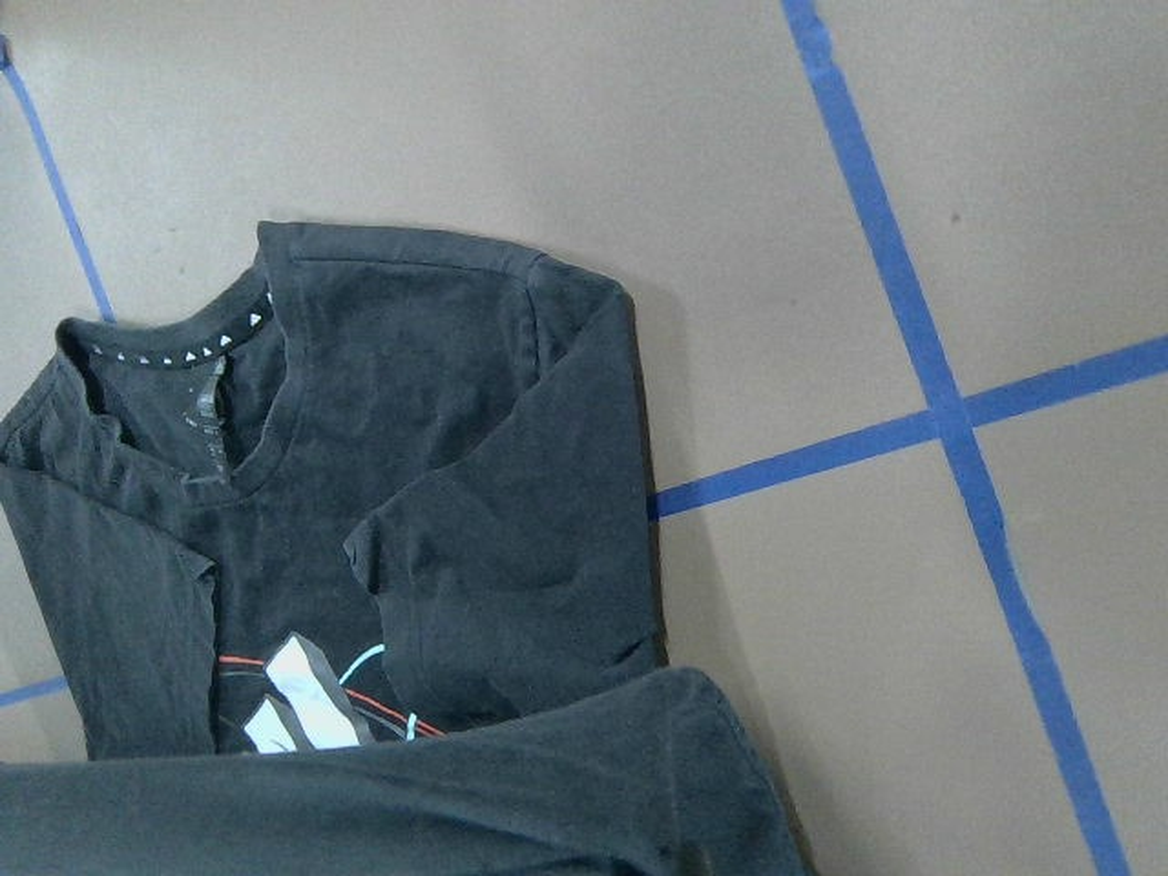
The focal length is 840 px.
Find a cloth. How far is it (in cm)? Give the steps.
Position in the image: (375, 455)
Opposite edges: (301, 225), (340, 683)
Span in the image = sqrt((340 - 301)^2 + (683 - 225)^2) = 460 px
Physical span ≈ 22.6 cm
Depth = focal length * physical span / span in the image = 840 * 22.6 / 460 = 41.3 cm
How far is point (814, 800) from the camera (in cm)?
31.2
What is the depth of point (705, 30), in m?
0.278
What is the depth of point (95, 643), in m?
0.543
